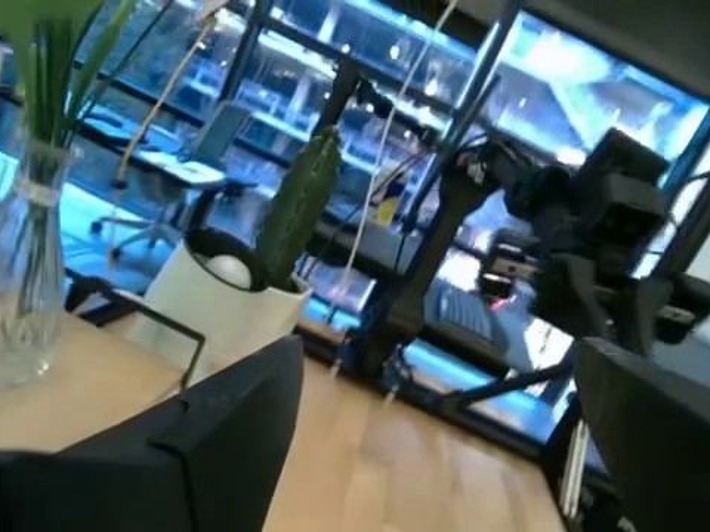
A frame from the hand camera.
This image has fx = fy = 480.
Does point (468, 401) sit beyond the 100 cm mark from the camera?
no
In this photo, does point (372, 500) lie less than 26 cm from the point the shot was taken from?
no
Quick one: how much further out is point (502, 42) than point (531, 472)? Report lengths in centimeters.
260.0
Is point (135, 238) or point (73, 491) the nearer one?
point (73, 491)
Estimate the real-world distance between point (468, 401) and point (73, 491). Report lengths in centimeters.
85.0
